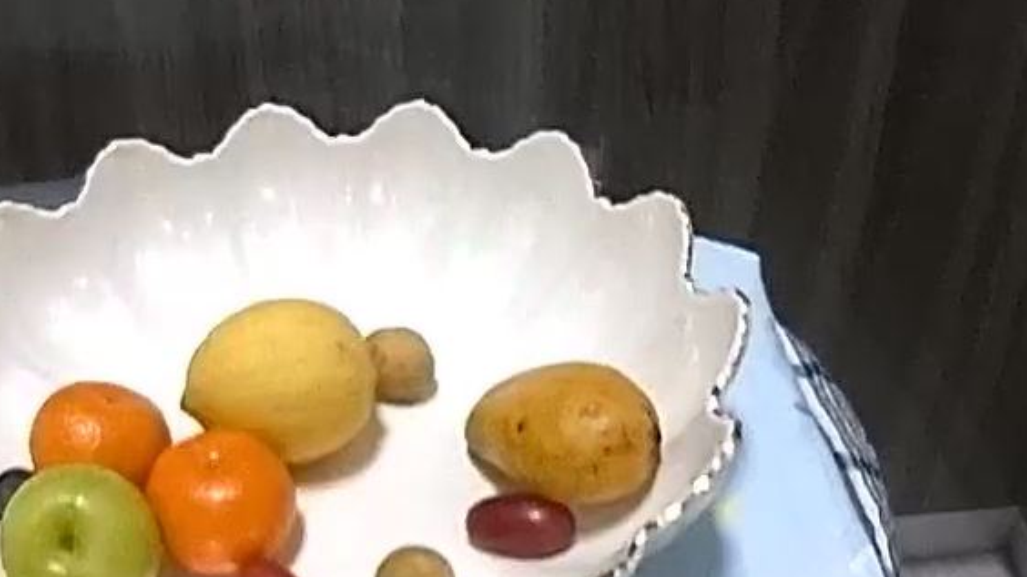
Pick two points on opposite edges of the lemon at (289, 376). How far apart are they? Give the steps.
Actual span: about 5.8 cm
Edges: (205, 340), (372, 411)
Span in the image = sqrt((372 - 205)^2 + (411 - 340)^2) = 181 px
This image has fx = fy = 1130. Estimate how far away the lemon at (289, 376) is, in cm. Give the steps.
Distance = focal length * actual span / span in the image = 1130 * 5.8 / 181 = 36.2 cm
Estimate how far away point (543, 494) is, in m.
0.342
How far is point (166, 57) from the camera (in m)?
0.601
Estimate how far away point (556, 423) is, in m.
0.329
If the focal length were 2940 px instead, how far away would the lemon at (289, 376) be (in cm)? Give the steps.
Distance = focal length * actual span / span in the image = 2940 * 5.8 / 181 = 94.2 cm
